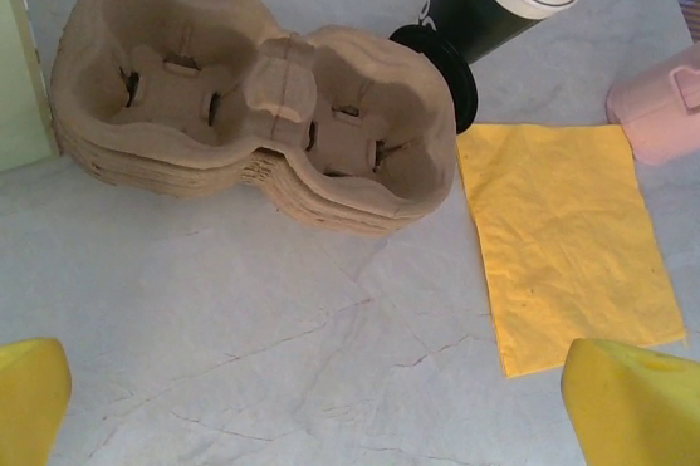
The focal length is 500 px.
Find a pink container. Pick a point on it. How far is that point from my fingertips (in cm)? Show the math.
Where the fingertips would meet: at (316, 366), depth ≈ 9.3 cm
Pink container: at (671, 96), depth ≈ 42.7 cm
Forward = object depth − fingertip depth = 42.7 − 9.3 = 33.4 cm
Right of the fingertips ≈ 31.4 cm
Down from the fingertips ≈ -10.9 cm
Distance = √(forward² + right² + down²) = √(33.4² + 31.4² + (-10.9)²) = 47.1 cm
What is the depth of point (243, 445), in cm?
28.1
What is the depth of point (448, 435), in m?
0.326
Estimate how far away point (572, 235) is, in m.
0.416
